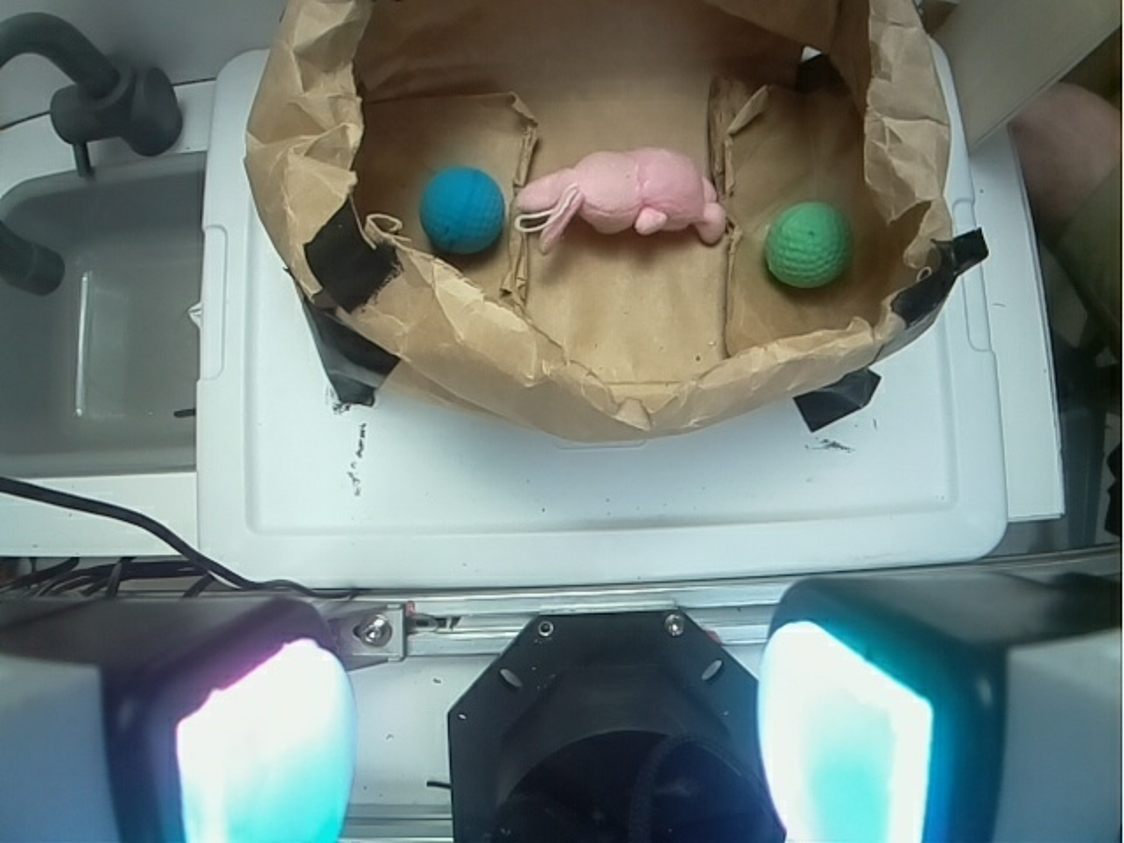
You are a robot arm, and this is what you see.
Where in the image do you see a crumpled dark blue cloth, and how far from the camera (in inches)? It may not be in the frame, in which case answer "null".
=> null
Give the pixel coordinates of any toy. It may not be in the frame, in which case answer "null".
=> column 633, row 192
